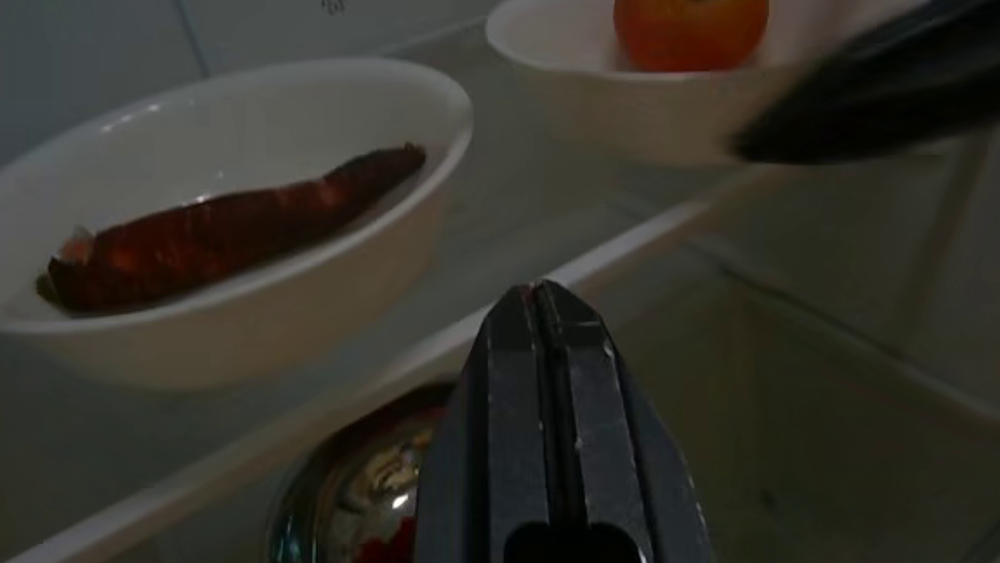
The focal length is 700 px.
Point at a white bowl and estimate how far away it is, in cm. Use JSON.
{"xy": [273, 125], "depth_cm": 27.7}
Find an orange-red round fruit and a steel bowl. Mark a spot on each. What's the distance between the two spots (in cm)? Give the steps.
Orange-red round fruit: pixel (671, 30), depth: about 29.2 cm
Steel bowl: pixel (351, 494), depth: about 38.2 cm
Difference across the image: about 27.5 cm
Depth difference = 38.2 - 29.2 = 9.0 cm
Total distance = sqrt(difference across the image^2 + depth difference^2) = sqrt(27.5^2 + 9.0^2) = 28.9 cm
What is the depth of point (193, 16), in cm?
38.7
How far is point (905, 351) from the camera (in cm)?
45.7
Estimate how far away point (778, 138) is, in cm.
14.7
